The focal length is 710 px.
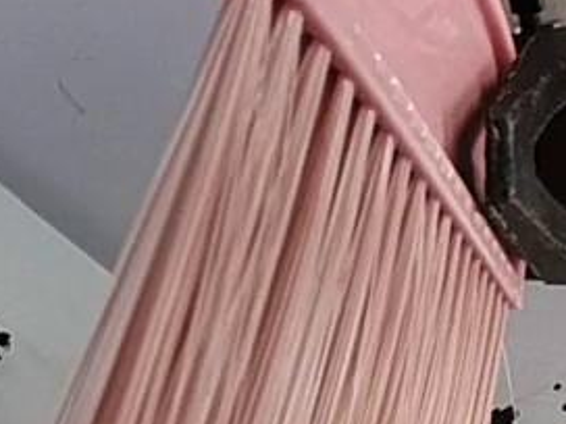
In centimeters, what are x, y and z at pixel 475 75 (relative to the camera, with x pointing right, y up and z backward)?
(3.6, 2.4, -12.6)

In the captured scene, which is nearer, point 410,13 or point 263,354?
point 263,354

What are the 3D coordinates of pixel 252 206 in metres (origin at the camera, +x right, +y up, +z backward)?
(-0.003, 0.001, -0.071)

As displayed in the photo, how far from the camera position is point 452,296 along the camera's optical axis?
0.12 metres

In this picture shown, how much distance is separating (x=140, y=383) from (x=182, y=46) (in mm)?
624

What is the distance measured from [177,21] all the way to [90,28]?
94mm

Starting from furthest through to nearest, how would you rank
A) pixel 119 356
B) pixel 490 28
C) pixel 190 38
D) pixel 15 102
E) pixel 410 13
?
pixel 15 102 → pixel 190 38 → pixel 490 28 → pixel 410 13 → pixel 119 356

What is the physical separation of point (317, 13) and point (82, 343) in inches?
20.62

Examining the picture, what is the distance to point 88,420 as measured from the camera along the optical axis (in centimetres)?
6.0

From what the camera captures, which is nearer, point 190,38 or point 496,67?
point 496,67

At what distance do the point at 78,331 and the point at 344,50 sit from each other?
20.76 inches

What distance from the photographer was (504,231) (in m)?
0.14

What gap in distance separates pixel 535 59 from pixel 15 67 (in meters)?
0.66

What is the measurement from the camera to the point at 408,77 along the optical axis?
0.333 ft

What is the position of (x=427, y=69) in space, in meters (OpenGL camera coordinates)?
(0.023, 0.022, -0.107)

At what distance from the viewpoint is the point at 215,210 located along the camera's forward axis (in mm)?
67

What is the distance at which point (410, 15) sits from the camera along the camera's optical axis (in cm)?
10.2

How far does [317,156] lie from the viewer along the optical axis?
0.264 feet

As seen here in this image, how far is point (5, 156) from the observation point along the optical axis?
71.8cm

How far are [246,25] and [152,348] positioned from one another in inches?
1.29

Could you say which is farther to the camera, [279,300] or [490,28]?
[490,28]

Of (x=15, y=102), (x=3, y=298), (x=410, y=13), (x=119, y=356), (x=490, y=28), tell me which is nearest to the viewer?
(x=119, y=356)

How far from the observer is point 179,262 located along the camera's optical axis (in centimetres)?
6.4
